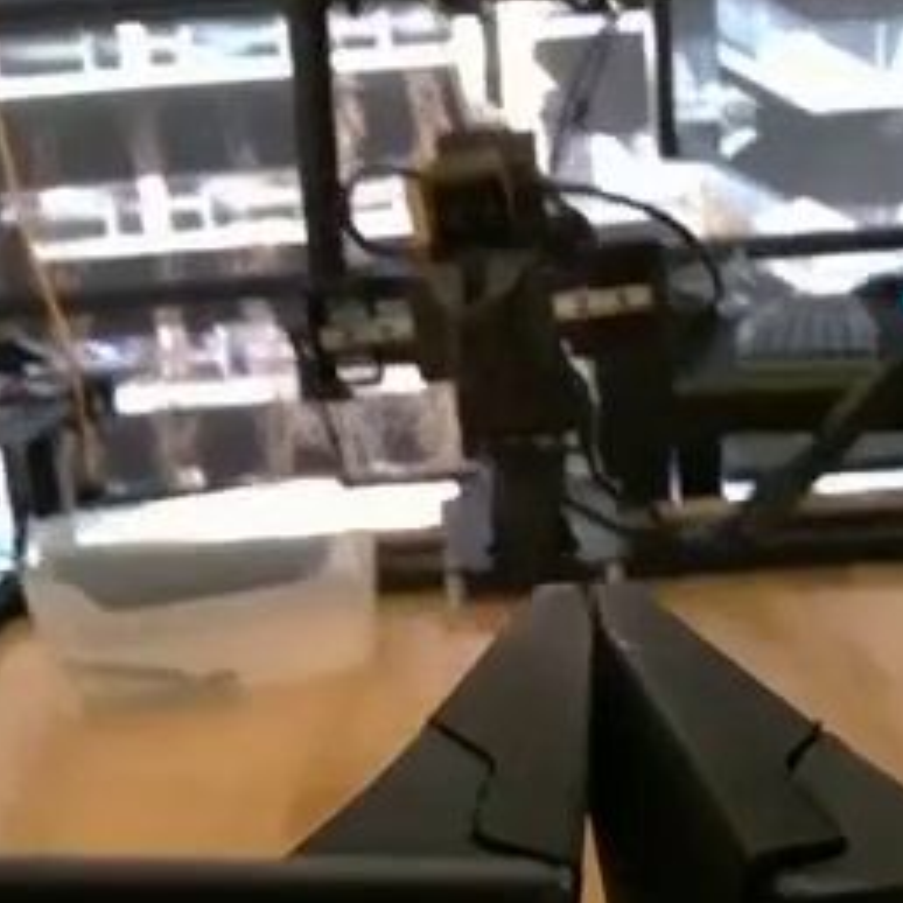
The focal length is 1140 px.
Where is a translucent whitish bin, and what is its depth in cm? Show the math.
Location: (253, 554)
Opposite edges: (31, 611), (372, 573)
Apparent size = sqrt((372 - 31)**2 + (611 - 573)**2) = 343 px
Real size ~ 18.3 cm
Distance = focal length * real size / apparent size = 1140 * 18.3 / 343 = 60.8 cm
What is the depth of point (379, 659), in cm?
66.4
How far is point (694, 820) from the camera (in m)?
0.069
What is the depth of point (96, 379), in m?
2.276
